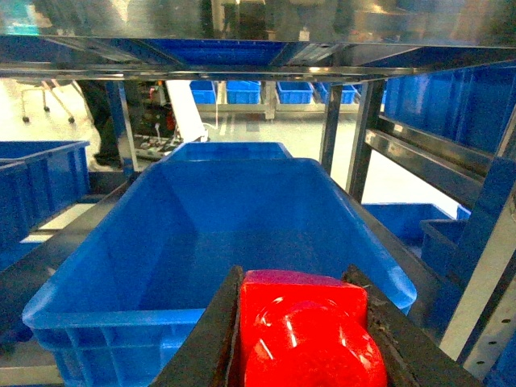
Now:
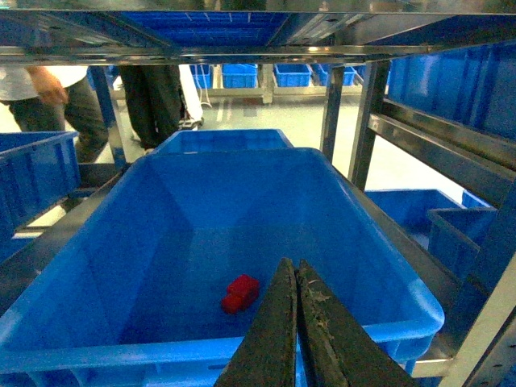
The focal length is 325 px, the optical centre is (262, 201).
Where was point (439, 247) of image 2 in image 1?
[430, 255]
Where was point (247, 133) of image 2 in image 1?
[249, 145]
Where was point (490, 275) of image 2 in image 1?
[465, 270]
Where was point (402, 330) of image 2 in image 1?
hidden
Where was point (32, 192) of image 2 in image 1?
[46, 195]
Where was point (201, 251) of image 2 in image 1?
[205, 251]
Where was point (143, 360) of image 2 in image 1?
[161, 322]
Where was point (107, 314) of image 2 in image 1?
[121, 300]
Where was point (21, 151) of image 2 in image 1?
[39, 157]
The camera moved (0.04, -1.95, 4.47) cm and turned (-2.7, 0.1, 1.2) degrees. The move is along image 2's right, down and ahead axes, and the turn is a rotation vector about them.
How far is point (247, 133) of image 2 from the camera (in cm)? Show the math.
In image 1: (249, 145)
Lens distortion: small
Corrected for the turn = (249, 145) rotated by (2.7, -0.1, -1.2) degrees = (247, 129)
Shift in y = 129 − 133 = -4 px, too small to triangulate
Depth by eye ≈ 103.8 cm
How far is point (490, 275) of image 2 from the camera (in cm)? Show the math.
In image 1: (465, 270)
Lens distortion: small
Corrected for the turn = (465, 270) rotated by (2.7, -0.1, -1.2) degrees = (464, 250)
Shift in x = 464 − 490 = -26 px
Pixels from centre = 464 − 262 = 202 px
Depth = (focal length × move right − pixels from centre × move ahead) / shift = (325 × 0.04 − 202 × 4.47) / (-26) = (13 − 902.94) / (-26) = -889.94 / (-26) = 34.2 cm
